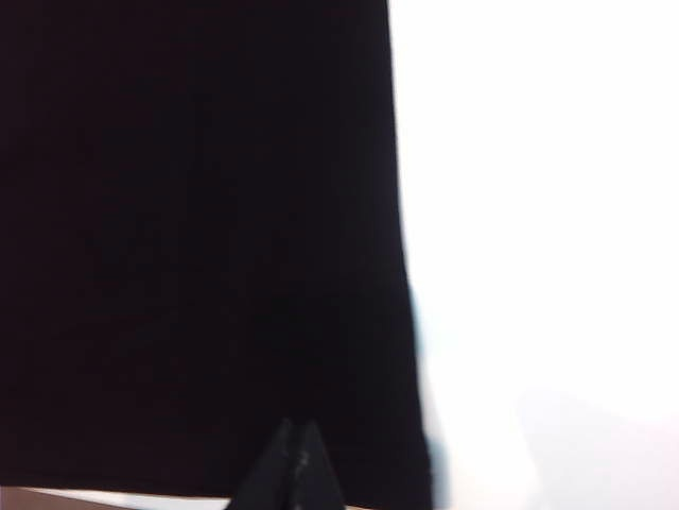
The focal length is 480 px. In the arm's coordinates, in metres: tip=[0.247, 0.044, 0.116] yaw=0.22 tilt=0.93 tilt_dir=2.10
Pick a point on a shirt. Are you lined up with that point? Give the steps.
Shirt: pixel (191, 233)
Where the gripper would land if lowered vertically: (416, 431)
Error right in the picture ≈ -0.107 m
Error up in the picture ≈ 0.088 m
Picture right, in the arm's axes = (cos(yaw), sin(yaw)) = (cos(0.22), sin(0.22)) = (0.976, 0.218)
Picture up, in the arm's axes = (-sin(yaw), cos(yaw)) = (-0.218, 0.976)
Move = error right × picture right + error up × picture up = -0.107 × (0.976, 0.218) + 0.088 × (-0.218, 0.976) = (-0.124, 0.063) m
Goal = tip + move = (0.247, 0.044) + (-0.124, 0.063) = (0.123, 0.107) m
Length of the move = √((-0.124)² + 0.063²) = 0.139 m
Lined up (within 0.02 m)? 0.139 ≥ 0.02, so no
